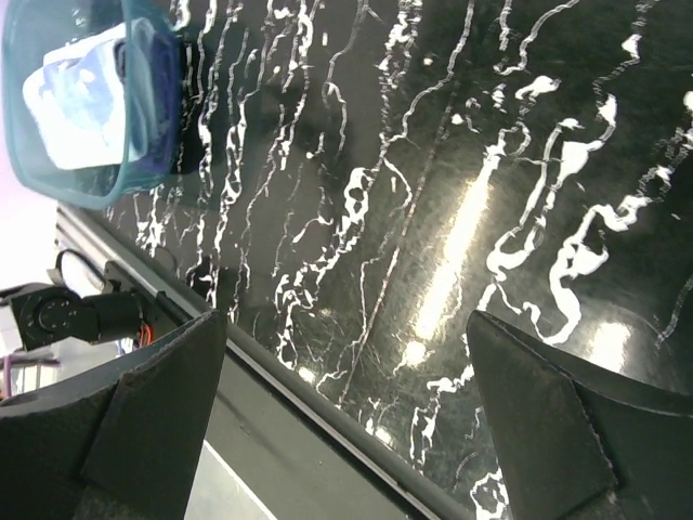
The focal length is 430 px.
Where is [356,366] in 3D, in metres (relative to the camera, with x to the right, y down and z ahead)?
(0.005, 0.087, 0.360)

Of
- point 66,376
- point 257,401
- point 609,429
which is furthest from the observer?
point 66,376

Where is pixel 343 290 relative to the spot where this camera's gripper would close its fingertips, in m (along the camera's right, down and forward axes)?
(-0.004, 0.003, 0.212)

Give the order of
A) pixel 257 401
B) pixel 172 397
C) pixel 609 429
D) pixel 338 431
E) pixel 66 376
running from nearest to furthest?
pixel 609 429, pixel 172 397, pixel 338 431, pixel 257 401, pixel 66 376

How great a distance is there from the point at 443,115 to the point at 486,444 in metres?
0.233

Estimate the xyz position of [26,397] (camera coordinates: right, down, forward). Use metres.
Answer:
(-0.060, 0.025, 0.078)

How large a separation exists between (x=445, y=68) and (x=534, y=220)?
0.121 m

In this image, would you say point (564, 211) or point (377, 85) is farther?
point (377, 85)

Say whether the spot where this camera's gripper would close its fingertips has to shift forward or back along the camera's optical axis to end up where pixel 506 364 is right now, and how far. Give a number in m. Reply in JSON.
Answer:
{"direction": "back", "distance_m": 0.035}

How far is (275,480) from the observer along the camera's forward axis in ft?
1.409

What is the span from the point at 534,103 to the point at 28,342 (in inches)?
20.65

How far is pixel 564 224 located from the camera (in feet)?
0.836

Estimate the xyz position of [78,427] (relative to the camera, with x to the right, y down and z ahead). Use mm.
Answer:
(-45, 27, 69)

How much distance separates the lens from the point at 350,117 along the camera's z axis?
34.3 cm

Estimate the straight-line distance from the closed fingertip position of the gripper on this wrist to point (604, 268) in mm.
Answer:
177

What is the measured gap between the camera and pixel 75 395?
0.249 ft

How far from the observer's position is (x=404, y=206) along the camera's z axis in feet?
1.049

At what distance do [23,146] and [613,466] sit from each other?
785 mm

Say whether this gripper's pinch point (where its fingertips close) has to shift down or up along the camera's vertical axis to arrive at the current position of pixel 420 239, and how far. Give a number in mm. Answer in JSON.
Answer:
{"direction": "up", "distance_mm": 38}

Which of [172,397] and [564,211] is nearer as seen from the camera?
[172,397]

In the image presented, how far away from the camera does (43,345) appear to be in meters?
0.458

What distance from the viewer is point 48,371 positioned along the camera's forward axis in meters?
0.790

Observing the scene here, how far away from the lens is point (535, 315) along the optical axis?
0.883ft

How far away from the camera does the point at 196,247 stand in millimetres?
487

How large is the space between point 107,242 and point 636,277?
649 millimetres

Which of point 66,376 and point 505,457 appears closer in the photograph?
point 505,457

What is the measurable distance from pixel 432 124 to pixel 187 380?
0.822 feet
